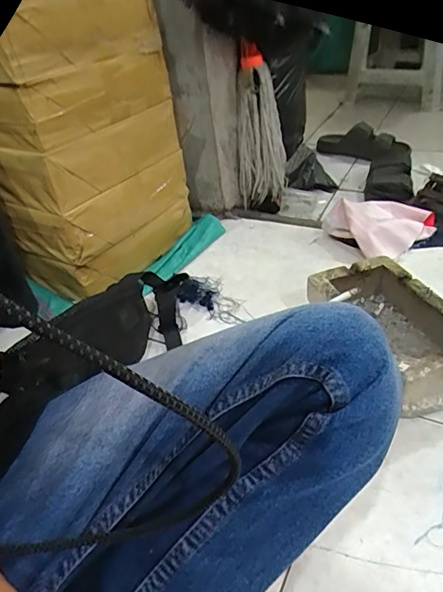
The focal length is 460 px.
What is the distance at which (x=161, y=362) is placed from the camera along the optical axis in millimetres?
362

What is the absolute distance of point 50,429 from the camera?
343 mm

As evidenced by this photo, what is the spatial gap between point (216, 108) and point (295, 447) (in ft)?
2.379

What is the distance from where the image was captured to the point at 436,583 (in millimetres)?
399

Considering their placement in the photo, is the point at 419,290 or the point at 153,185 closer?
the point at 419,290

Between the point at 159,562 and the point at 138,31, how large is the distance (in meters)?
0.685

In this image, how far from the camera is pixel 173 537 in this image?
0.285 metres

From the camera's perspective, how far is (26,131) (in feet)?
1.947

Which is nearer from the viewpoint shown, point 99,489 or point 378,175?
point 99,489

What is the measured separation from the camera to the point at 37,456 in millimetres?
326

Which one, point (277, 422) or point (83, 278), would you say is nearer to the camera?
point (277, 422)

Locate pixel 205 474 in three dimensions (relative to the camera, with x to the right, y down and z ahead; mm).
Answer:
(-10, 113, 294)

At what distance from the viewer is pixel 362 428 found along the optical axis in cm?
29.6

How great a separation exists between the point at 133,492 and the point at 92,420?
0.210 ft

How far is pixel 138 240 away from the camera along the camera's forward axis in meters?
0.772

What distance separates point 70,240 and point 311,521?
1.703 ft

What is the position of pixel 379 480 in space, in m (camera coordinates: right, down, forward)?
(0.163, 0.190, 0.478)

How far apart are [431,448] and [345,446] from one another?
26.3 cm

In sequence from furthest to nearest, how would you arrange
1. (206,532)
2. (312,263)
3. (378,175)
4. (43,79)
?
(378,175) → (312,263) → (43,79) → (206,532)

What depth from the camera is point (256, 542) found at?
284mm

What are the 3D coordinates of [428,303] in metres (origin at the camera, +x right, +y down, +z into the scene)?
(0.261, 0.009, 0.584)

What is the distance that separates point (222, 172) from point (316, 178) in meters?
0.362

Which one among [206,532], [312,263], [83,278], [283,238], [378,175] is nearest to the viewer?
[206,532]
